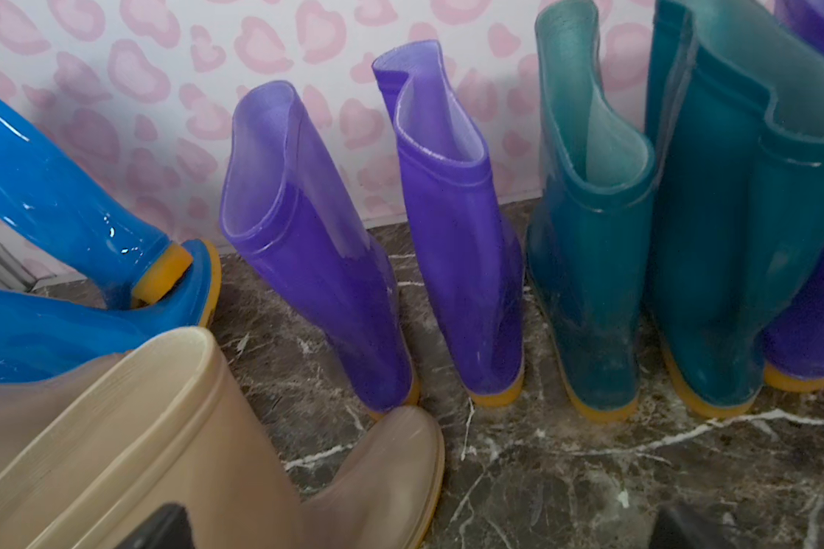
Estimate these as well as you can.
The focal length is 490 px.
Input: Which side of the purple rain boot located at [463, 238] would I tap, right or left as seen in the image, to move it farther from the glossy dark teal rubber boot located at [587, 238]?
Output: right
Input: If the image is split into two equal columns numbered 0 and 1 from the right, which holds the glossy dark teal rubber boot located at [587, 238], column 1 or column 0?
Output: column 0
